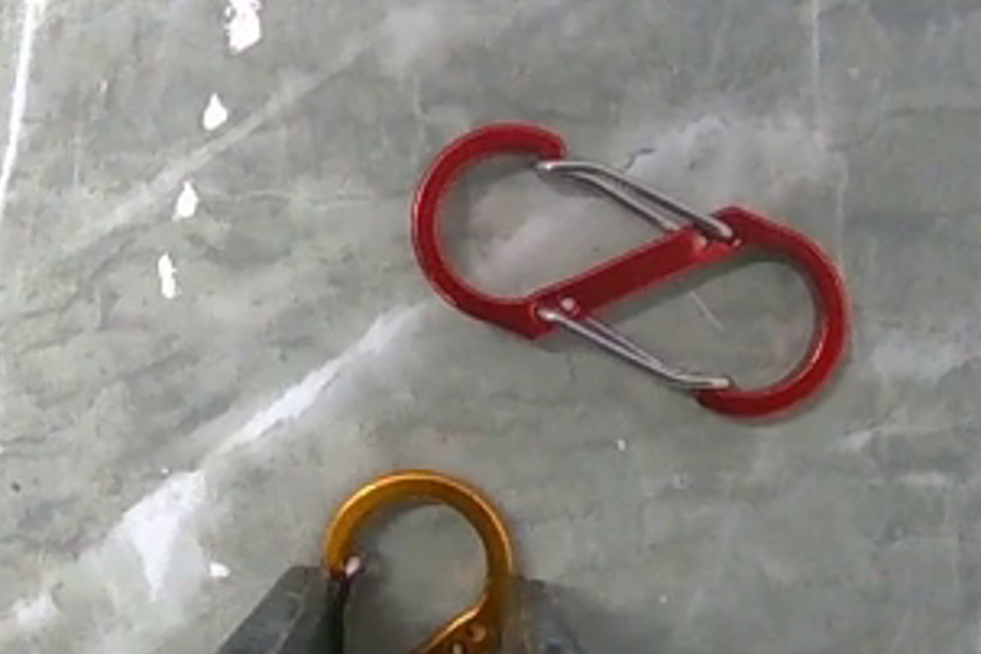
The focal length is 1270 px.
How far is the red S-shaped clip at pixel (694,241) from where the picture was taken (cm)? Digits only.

14.3

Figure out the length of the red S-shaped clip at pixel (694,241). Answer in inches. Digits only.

2.0

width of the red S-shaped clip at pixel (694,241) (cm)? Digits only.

1.9

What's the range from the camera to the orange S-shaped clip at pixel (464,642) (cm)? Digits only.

15.4

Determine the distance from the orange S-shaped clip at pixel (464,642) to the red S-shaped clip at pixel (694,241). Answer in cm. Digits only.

5.5

